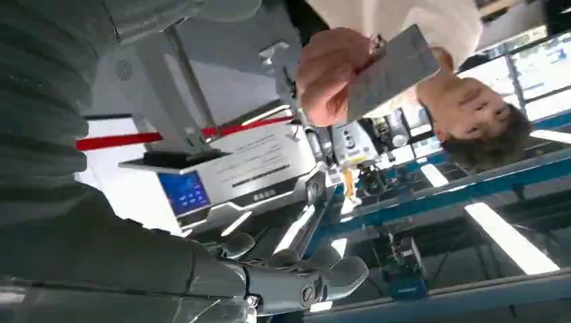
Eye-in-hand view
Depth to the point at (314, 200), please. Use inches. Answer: About 146.1in.
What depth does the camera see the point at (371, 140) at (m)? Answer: It's 1.667m away.
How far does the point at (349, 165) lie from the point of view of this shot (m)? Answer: About 1.740m from the camera.
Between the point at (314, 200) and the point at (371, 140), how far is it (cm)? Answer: It comes to 213.4cm.
